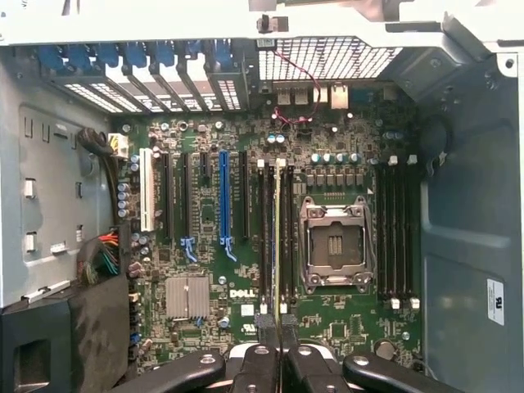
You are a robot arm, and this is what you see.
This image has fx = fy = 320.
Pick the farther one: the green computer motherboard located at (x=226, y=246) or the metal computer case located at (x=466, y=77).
When the green computer motherboard located at (x=226, y=246) and the metal computer case located at (x=466, y=77) are compared by camera distance, the farther is the green computer motherboard.

